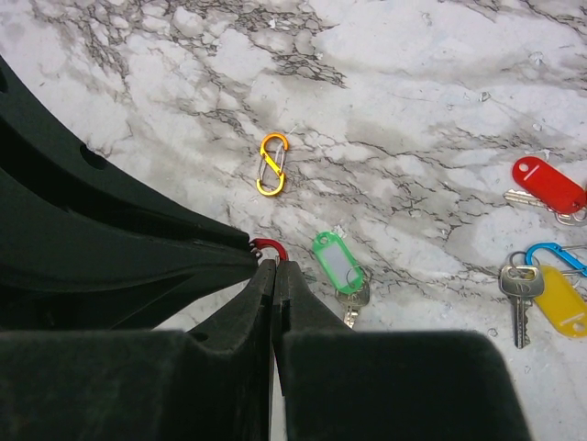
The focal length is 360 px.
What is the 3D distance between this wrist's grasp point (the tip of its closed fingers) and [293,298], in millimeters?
50

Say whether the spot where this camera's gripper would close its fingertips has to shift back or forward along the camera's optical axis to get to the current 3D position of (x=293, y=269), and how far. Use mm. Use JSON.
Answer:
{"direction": "back", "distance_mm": 19}

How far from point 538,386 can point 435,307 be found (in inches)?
2.98

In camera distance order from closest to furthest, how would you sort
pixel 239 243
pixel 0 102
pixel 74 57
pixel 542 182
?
1. pixel 0 102
2. pixel 239 243
3. pixel 542 182
4. pixel 74 57

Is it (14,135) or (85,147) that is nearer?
(14,135)

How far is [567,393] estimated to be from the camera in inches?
8.62

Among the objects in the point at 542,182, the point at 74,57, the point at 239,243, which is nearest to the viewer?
the point at 239,243

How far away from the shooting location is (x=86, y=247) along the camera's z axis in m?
0.09

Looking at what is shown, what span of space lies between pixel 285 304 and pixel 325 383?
65 millimetres

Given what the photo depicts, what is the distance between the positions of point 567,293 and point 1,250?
27.3 cm

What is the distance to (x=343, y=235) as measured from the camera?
266mm

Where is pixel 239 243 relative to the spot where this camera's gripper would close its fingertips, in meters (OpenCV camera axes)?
(-0.018, -0.009, 0.011)

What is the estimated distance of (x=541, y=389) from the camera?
8.76 inches

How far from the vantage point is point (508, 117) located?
0.836 ft

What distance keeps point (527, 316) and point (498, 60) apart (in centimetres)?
18.3

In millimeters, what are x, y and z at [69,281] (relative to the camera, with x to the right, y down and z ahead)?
(-49, 13, 77)

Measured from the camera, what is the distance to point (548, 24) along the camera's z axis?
260mm

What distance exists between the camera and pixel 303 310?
0.296ft

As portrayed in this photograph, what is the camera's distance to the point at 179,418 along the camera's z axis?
32 mm

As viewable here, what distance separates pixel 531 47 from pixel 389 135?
119 mm

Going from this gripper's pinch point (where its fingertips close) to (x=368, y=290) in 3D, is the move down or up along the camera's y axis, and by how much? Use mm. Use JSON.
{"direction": "down", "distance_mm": 30}

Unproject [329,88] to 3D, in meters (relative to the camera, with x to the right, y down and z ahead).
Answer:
(0.028, -0.107, 0.289)

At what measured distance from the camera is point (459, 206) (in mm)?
252

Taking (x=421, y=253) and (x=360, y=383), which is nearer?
(x=360, y=383)

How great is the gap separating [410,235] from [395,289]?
0.04m

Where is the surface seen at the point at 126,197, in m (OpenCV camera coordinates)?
(-0.052, -0.008, 0.111)
